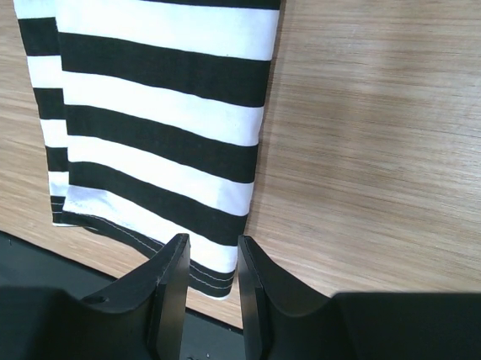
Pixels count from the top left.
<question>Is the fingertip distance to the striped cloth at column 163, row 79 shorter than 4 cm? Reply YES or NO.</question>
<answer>NO</answer>
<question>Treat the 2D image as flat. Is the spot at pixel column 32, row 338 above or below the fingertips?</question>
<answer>below</answer>
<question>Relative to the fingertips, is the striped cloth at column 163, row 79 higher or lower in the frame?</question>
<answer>higher</answer>
